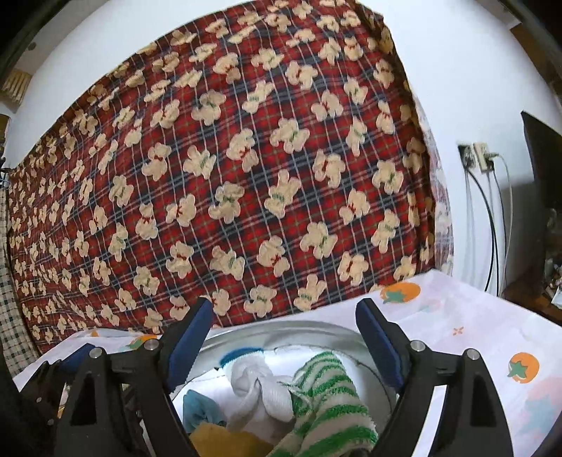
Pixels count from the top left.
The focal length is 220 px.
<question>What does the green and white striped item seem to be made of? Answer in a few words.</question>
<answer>Soft knitted fabric</answer>
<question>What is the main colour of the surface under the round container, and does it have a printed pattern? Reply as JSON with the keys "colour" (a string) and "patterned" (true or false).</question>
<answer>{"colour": "white", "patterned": true}</answer>
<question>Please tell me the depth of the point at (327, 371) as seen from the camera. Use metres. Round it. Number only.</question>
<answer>0.17</answer>
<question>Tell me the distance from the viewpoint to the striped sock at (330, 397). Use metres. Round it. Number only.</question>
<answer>0.12</answer>
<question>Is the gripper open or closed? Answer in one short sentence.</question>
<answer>The gripper is open.</answer>
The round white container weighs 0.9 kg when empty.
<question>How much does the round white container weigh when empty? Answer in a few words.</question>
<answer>0.9 kg</answer>
